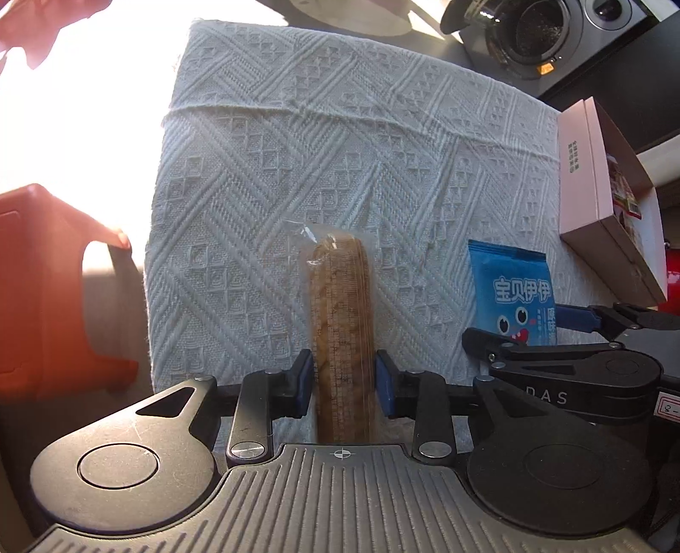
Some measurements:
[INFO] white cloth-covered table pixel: x=323, y=141
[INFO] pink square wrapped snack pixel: not in the image
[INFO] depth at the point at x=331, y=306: 14 cm
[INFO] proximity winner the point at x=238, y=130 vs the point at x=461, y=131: the point at x=238, y=130
